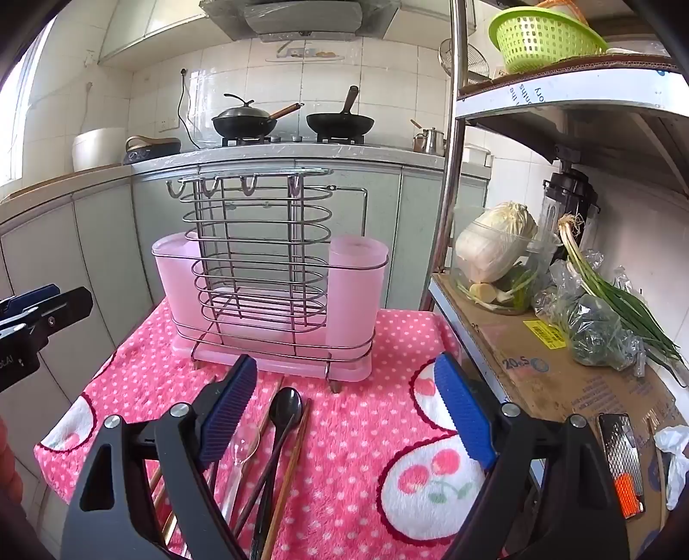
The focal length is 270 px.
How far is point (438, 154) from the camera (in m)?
1.09
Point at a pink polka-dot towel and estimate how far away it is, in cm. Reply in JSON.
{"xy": [381, 483], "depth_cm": 19.5}
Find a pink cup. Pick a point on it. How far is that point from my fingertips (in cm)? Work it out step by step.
Where the fingertips would meet: at (348, 357), depth ≈ 12.9 cm
Pink cup: at (352, 290), depth ≈ 25.2 cm
Ahead = object depth - fingertip depth = 25.2 - 12.9 = 12.3 cm
Right of the fingertips ≈ 0.6 cm
Down from the fingertips ≈ -3.0 cm
Straight-line distance = sqrt(ahead^2 + right^2 + down^2) = sqrt(12.3^2 + 0.6^2 + (-3.0)^2) = 12.7 cm
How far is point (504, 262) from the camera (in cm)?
40.0
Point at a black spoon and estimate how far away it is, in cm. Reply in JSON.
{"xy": [285, 407], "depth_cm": 26.2}
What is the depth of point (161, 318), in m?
0.38
